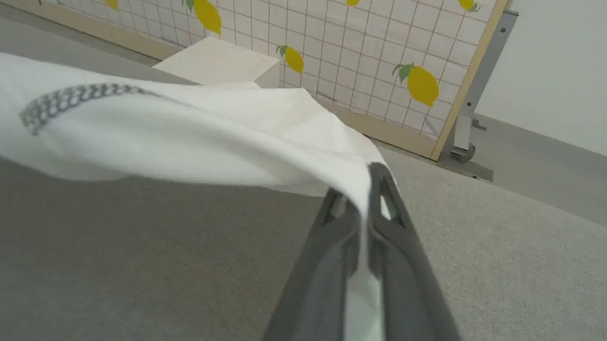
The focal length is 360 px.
Which object, point (439, 71) or point (168, 197), has more distance to the camera?
Answer:
point (439, 71)
Compute the depth difference, point (570, 163) minus point (423, 221). Report lengths in centimetres. A rough figure will do. Number only.
Answer:
64
I'd like the distance from the camera to point (56, 5). Report lengths in centimetres. A rough figure will do. Number only.
Answer:
121
